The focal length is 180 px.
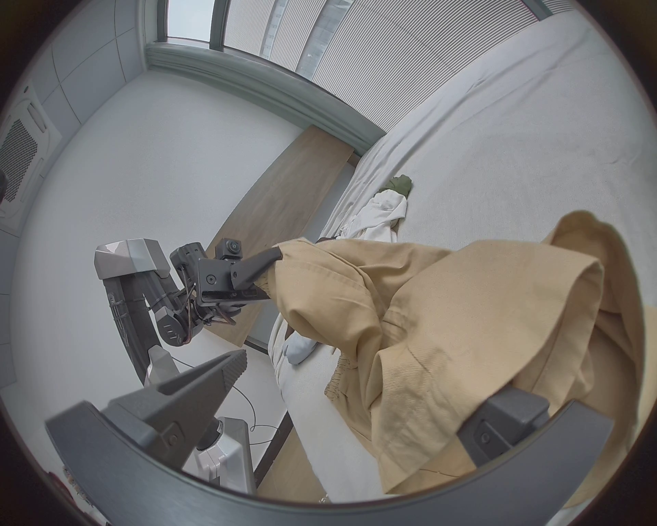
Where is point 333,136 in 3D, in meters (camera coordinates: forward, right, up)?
(1.169, 0.046, 0.965)

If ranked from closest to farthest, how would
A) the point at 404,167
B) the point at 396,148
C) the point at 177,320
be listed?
1. the point at 177,320
2. the point at 404,167
3. the point at 396,148

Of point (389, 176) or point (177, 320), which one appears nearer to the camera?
point (177, 320)

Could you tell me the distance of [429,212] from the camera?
0.286 m

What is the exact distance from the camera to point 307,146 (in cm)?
108.5

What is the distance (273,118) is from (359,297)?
158.3 cm

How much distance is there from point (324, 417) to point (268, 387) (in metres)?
0.831

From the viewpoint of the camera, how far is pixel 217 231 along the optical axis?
864mm

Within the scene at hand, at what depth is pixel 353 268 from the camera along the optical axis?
16.0cm

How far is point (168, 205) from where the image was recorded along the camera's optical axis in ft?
2.484

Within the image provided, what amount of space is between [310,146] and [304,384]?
1.320 meters

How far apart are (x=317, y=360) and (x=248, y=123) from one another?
59.65 inches

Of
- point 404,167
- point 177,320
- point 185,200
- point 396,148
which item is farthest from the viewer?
point 185,200

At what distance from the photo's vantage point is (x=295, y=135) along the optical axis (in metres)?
1.167

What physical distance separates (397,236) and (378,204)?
10.5 centimetres

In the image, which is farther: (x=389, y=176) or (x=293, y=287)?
(x=389, y=176)

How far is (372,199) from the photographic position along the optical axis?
50.7 centimetres

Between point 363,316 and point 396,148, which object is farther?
point 396,148

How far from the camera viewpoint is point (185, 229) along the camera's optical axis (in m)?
0.793

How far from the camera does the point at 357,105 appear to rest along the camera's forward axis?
96.2 cm

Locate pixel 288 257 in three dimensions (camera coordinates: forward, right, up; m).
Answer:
(0.154, -0.035, 0.006)

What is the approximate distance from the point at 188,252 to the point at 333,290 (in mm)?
234

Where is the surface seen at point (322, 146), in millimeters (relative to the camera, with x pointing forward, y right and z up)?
(1122, -40, 831)
